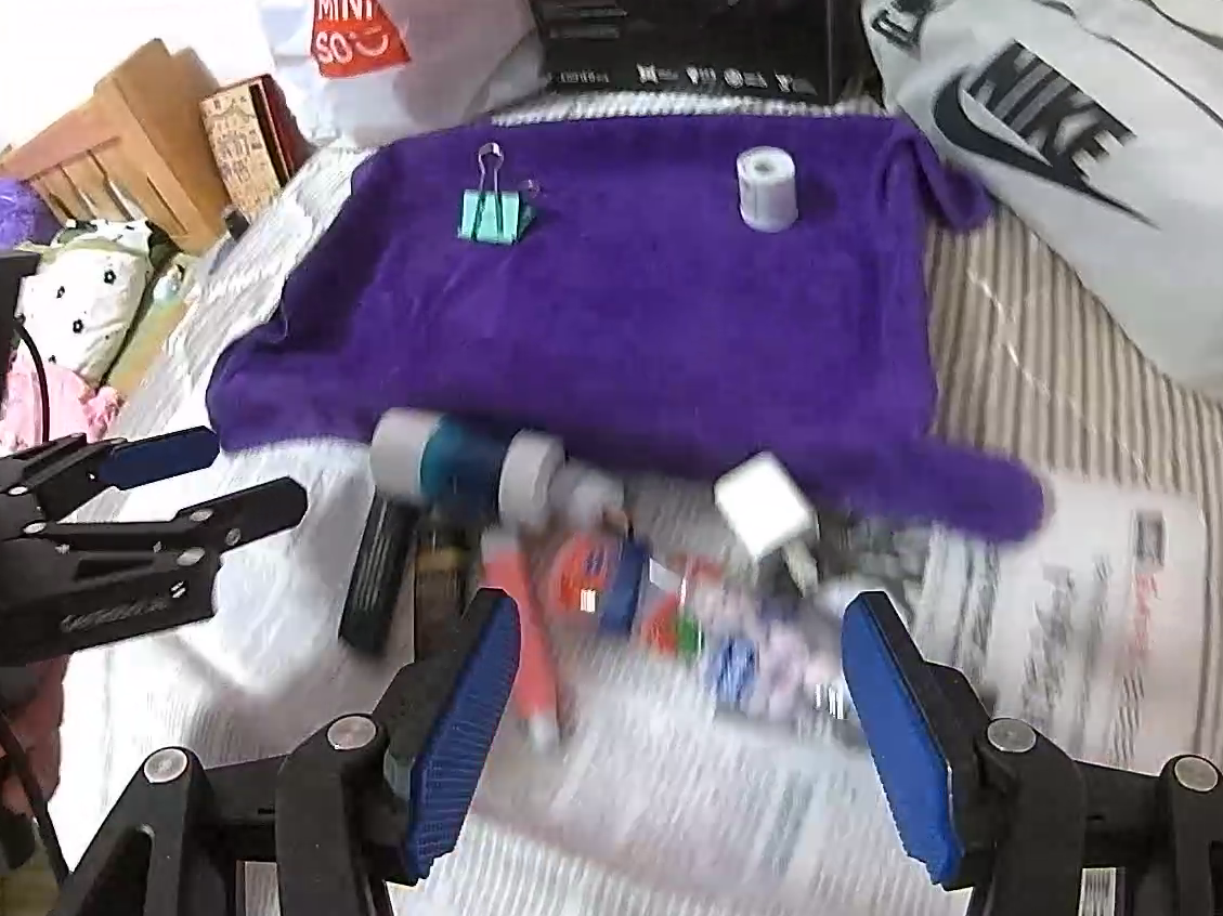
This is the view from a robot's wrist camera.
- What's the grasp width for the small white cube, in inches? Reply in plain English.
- Around 1.0 in across.
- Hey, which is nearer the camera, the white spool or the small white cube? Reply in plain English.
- It looks like the small white cube is nearer.
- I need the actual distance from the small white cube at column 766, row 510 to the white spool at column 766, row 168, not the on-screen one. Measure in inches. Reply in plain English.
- My estimate is 7.2 in.
